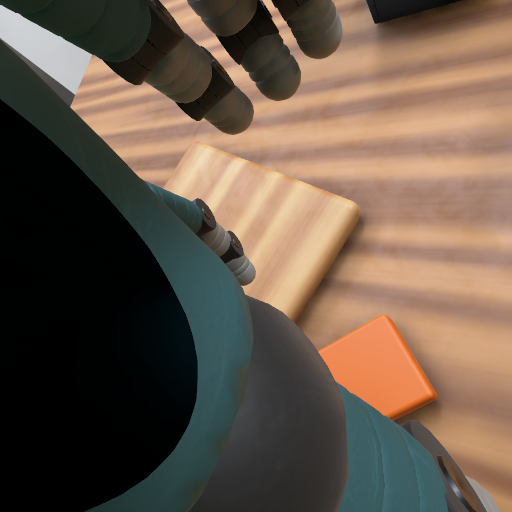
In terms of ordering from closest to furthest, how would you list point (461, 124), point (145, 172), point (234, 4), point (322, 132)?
point (234, 4) → point (461, 124) → point (322, 132) → point (145, 172)

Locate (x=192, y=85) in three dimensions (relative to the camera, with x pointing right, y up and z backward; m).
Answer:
(-0.016, 0.044, -0.106)

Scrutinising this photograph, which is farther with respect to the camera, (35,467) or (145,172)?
(145,172)

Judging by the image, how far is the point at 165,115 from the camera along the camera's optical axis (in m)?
0.622

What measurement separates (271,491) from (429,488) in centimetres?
2.6

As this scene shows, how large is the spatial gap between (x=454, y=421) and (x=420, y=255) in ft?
0.424

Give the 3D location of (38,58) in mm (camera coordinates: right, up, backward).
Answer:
(-825, 749, -1555)

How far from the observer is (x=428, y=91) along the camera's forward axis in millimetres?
395

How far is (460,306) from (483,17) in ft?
0.934

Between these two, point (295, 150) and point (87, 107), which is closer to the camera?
point (295, 150)

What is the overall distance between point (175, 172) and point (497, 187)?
354mm

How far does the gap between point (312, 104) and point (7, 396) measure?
480 millimetres

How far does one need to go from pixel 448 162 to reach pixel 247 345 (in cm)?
38.7

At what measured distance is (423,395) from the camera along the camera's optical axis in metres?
0.286

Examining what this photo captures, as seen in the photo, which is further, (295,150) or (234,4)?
(295,150)

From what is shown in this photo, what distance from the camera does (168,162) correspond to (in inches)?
22.66

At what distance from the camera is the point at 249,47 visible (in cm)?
11.6

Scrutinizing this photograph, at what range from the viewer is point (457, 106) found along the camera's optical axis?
374 mm

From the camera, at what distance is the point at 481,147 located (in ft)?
1.145

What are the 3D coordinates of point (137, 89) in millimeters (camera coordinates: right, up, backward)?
(-201, 282, -695)

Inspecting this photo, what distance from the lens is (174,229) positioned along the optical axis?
23mm

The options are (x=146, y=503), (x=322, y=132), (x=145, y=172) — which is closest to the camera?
(x=146, y=503)

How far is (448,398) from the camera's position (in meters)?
0.297
